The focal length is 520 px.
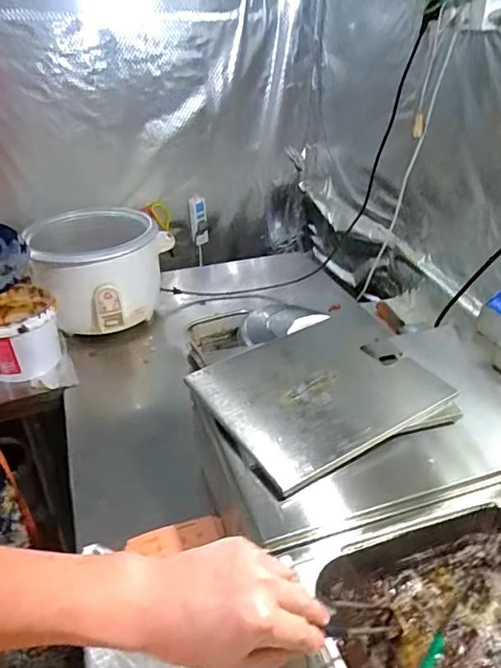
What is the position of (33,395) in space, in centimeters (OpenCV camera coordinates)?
(-45.9, 12.9, 110.6)

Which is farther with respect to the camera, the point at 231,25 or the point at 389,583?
the point at 231,25

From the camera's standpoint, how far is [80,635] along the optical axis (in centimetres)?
34.3

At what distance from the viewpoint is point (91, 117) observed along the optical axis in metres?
1.40

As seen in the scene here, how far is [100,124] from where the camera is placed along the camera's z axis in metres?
1.45

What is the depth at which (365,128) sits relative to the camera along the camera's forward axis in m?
1.38

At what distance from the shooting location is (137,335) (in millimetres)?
1305

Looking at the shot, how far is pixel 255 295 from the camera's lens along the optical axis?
56.63 inches

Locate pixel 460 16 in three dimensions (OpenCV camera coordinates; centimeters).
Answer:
(34.9, -52.9, 87.0)

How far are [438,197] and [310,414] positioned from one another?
2.190 ft

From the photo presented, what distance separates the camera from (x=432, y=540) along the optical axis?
625 millimetres

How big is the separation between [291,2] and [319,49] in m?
0.14

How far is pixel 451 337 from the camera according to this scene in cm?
90.3

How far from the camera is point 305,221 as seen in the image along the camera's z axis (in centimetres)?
174.4

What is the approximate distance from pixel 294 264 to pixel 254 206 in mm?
254

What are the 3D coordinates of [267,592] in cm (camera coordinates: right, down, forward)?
(1.1, 17.0, 34.5)

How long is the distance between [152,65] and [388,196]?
686 millimetres

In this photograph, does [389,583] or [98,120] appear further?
[98,120]

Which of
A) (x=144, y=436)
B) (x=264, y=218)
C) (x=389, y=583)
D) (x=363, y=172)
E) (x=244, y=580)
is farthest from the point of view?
(x=264, y=218)

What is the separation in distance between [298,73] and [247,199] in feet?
1.41

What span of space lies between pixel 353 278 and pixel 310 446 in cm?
97.0

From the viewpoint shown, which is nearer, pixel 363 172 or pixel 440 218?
pixel 440 218

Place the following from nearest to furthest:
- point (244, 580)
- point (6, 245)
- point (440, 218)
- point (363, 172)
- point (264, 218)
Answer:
point (244, 580), point (6, 245), point (440, 218), point (363, 172), point (264, 218)
